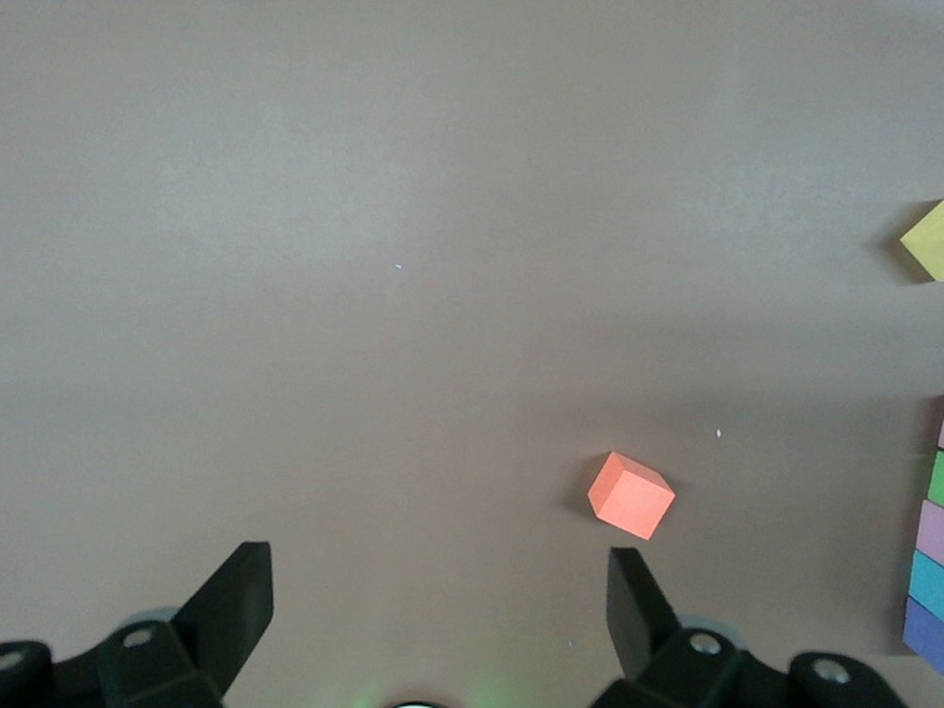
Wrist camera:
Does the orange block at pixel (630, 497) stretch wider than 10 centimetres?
No
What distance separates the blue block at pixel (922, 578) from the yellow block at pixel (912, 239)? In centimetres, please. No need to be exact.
They're about 39 centimetres apart.
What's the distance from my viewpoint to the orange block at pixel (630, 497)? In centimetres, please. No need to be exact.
About 60 centimetres.
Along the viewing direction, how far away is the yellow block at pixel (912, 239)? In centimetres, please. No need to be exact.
59 centimetres from the camera.
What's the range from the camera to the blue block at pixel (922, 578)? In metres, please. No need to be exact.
The camera is 0.66 metres from the blue block at pixel (922, 578).
